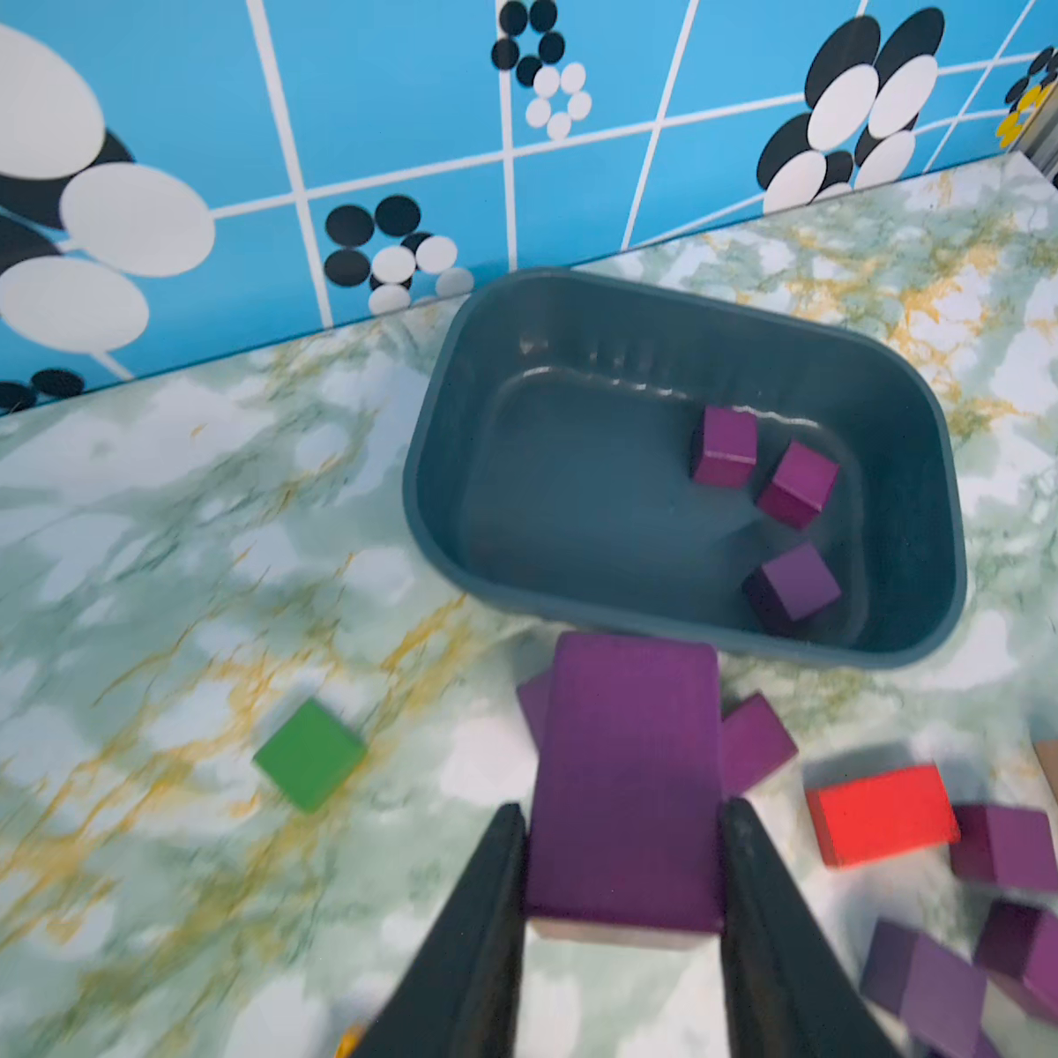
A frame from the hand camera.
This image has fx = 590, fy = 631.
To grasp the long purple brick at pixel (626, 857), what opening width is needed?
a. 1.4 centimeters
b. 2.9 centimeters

b

